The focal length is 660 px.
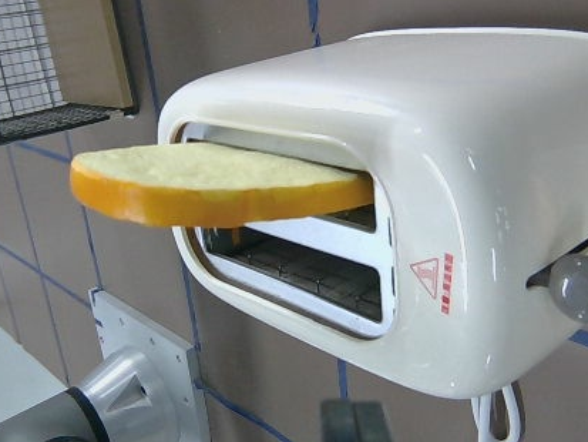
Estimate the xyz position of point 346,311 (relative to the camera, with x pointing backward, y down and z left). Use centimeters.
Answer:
(-29.3, 4.0, -2.3)

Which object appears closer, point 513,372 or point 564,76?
point 513,372

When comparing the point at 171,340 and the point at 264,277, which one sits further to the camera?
the point at 171,340

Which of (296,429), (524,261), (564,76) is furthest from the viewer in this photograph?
(296,429)

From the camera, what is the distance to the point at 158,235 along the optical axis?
0.762 meters

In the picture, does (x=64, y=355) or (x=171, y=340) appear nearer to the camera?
(x=171, y=340)

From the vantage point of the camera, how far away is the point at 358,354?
0.288m

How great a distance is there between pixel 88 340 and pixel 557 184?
96.2cm

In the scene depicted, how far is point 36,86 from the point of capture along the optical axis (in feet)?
2.670

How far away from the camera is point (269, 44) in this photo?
1.682 ft

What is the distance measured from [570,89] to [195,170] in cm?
15.3

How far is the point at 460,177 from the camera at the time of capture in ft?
0.719

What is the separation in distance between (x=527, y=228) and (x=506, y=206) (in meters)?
0.013

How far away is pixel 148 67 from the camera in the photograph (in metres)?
0.658

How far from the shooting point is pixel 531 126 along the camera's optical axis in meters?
0.233

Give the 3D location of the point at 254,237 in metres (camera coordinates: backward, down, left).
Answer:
(-0.381, 0.009, 0.023)

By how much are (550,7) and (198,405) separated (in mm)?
627

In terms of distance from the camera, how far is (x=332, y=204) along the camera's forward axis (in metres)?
0.253

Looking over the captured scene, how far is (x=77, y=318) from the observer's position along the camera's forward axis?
1076 millimetres

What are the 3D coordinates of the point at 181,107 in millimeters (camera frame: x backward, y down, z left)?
(-333, -57, 57)

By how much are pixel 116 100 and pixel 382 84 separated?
19.44 inches

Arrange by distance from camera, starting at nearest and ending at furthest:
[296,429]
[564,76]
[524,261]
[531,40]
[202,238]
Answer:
[524,261], [564,76], [531,40], [202,238], [296,429]

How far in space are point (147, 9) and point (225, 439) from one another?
50.3cm
